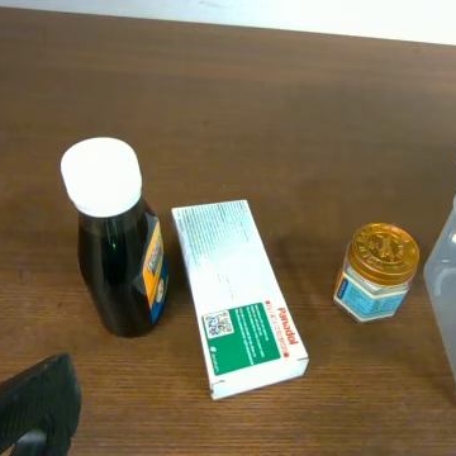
The gold lid is at a depth of 231 mm.
Measured along the approach axis, the fingertips are short of the box located at <256, 355> by 87 mm.
The lateral correction needed for the box located at <256, 355> is to the left.
In the left-right direction, the small gold-lidded jar is displaced from the claw by 53 mm right.
